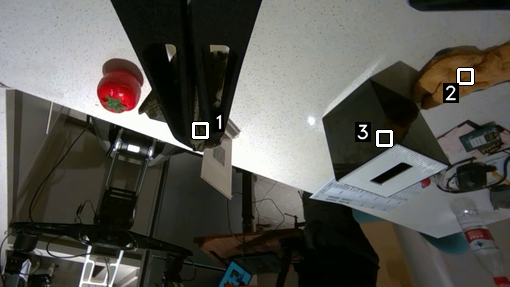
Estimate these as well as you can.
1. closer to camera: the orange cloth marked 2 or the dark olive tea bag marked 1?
Looks like the dark olive tea bag.
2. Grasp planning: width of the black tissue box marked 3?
Approximately 19.4 centimetres.
